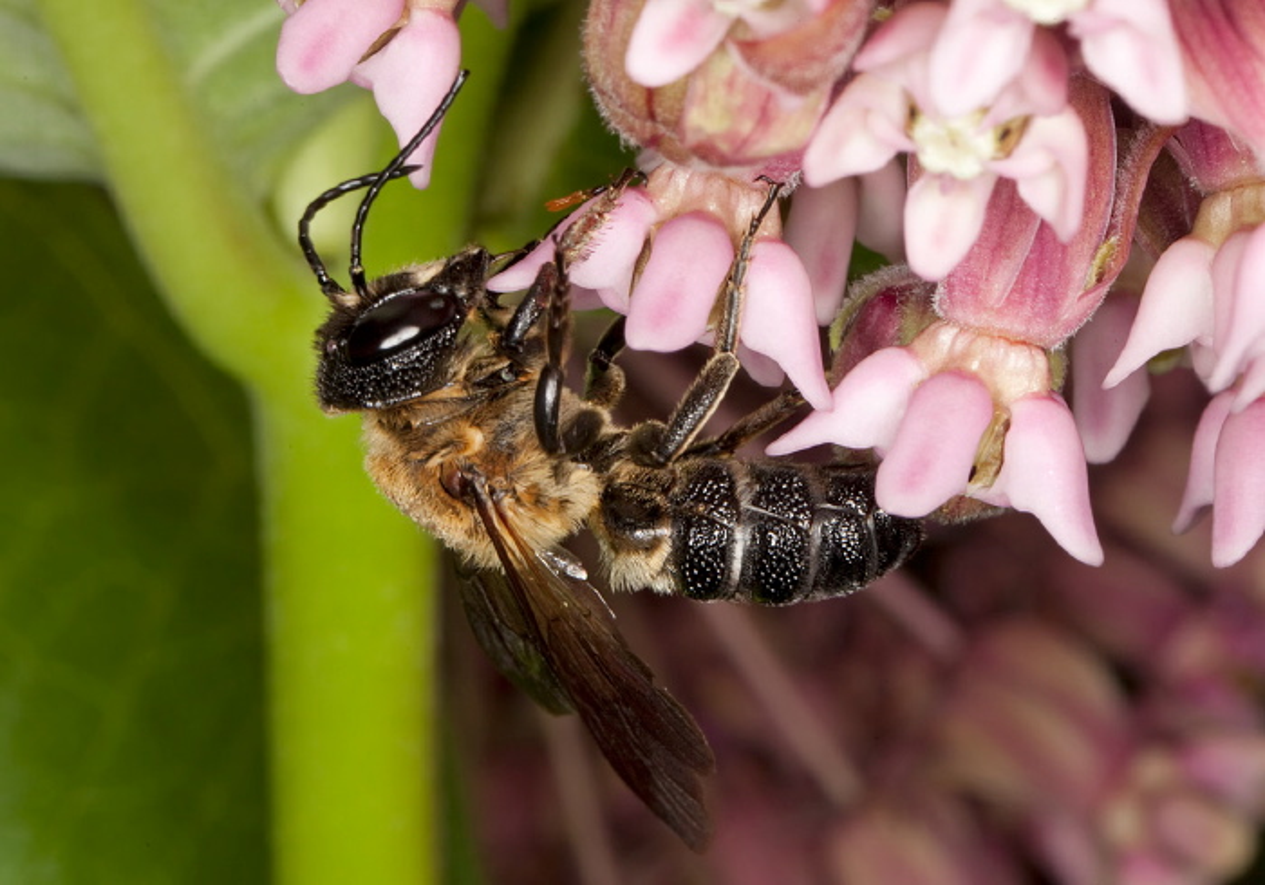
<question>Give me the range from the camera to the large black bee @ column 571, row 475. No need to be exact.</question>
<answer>Close to 10 centimeters.</answer>
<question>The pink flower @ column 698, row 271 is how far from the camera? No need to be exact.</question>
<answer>9 centimeters from the camera.</answer>
